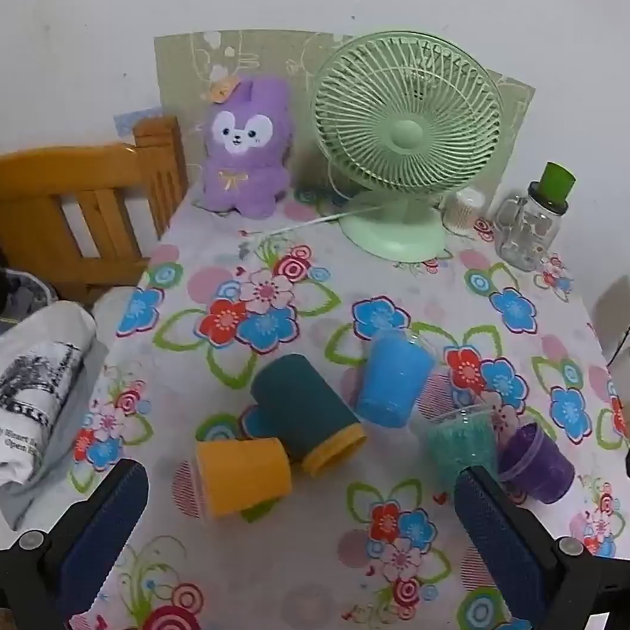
Prompt: In the camera view, does sliding the green lid away from the blue cup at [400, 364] mean moving it left or right?
A. left
B. right
Response: B.

Prompt: To drag the blue cup away from the green lid, should I pull it rightward in the picture?
A. yes
B. no
Response: B.

